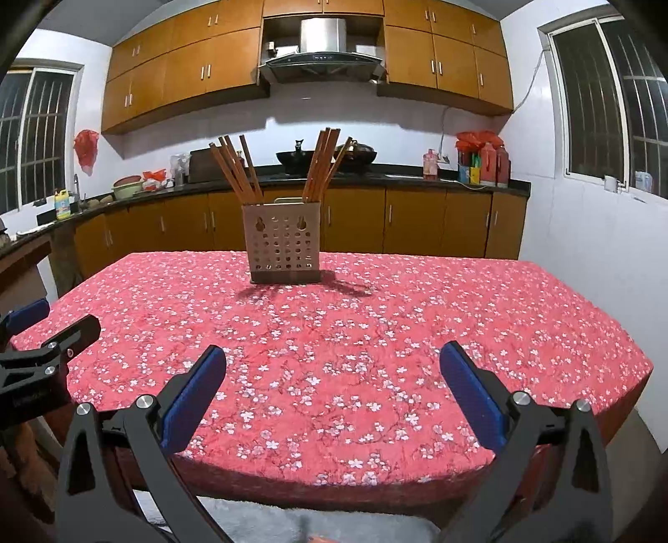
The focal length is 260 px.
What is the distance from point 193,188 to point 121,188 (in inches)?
38.45

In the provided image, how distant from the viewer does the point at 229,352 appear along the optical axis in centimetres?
28.1

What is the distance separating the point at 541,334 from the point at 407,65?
1921mm

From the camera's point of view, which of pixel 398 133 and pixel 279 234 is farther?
pixel 398 133

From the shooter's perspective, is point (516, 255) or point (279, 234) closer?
point (279, 234)

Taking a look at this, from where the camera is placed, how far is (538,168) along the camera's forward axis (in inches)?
52.92

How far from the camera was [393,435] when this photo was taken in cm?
18.6

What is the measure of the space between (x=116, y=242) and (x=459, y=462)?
2135mm

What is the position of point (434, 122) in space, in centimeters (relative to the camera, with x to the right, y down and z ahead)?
(87.5, -129.7, 184.9)

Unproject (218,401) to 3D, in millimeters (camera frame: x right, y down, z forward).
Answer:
(-114, 128, 212)

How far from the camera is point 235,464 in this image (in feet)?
0.497

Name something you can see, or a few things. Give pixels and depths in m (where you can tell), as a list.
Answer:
- red floral cloth [355, 334]: 0.323 m
- beige perforated utensil holder [285, 241]: 0.436 m
- white wall [606, 251]

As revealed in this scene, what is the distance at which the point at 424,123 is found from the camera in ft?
6.083

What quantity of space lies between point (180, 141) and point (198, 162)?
0.337 metres

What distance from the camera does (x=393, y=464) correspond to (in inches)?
6.24

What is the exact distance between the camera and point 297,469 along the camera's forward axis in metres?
0.155

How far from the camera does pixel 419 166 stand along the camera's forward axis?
2.000 metres

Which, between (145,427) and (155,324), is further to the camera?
(155,324)
